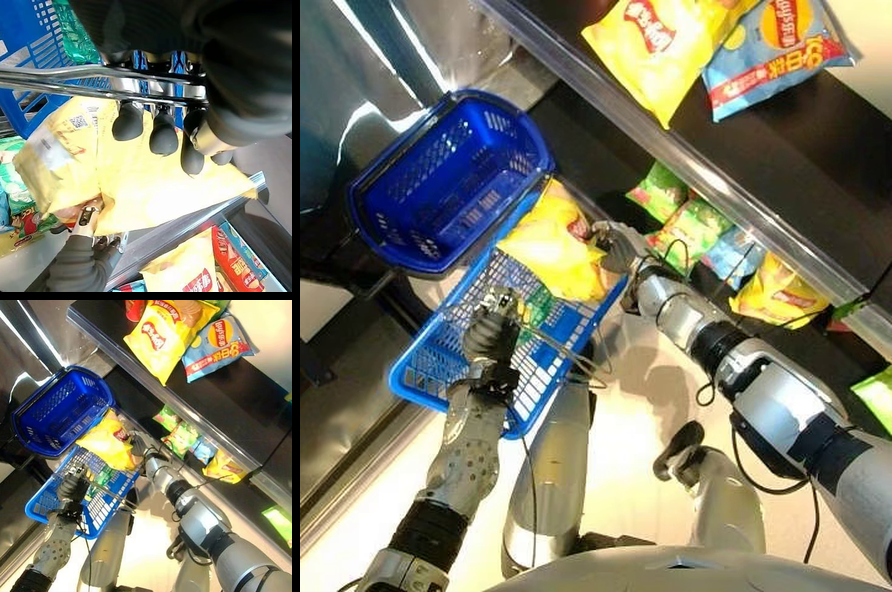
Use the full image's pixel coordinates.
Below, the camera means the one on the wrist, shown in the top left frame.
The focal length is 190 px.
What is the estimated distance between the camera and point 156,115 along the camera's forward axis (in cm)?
13.2

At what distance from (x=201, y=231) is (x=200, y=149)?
1.308ft

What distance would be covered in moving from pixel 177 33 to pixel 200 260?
44.1 centimetres

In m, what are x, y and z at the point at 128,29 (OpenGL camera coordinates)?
(-0.006, 0.042, -0.073)

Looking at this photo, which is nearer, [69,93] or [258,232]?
[69,93]

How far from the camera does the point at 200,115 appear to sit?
106 mm

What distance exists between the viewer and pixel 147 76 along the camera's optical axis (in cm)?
10.0

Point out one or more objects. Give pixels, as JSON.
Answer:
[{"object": "yellow bag", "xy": [148, 189]}]

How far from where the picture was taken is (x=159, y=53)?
0.082 metres

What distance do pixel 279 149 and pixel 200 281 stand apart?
0.605 meters

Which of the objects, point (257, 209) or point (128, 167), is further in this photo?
point (257, 209)

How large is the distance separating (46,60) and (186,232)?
442 millimetres

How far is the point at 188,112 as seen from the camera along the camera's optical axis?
0.388 ft

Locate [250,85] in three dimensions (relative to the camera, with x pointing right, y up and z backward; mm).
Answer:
(30, 17, -53)

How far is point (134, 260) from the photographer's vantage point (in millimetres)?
340

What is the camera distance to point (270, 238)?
0.785 metres

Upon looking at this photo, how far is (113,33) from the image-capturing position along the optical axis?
0.251 feet

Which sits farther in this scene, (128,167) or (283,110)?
(128,167)
